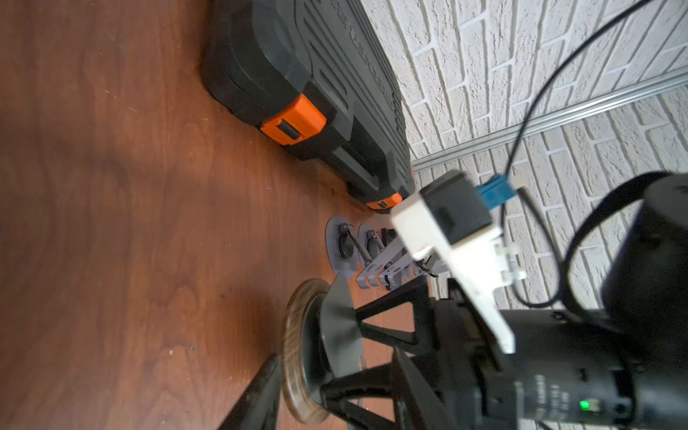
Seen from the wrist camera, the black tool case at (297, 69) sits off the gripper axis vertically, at 10.2 centimeters up.
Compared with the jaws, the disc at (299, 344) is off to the left.
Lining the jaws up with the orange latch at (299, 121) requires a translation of 3.5 centimeters left and 6.5 centimeters up.
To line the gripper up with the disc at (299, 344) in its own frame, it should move 2.6 centimeters left and 5.1 centimeters down.
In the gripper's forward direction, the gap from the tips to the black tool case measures 15.1 centimeters.
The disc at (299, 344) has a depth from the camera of 15.9 centimeters.
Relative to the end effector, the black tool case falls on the left.
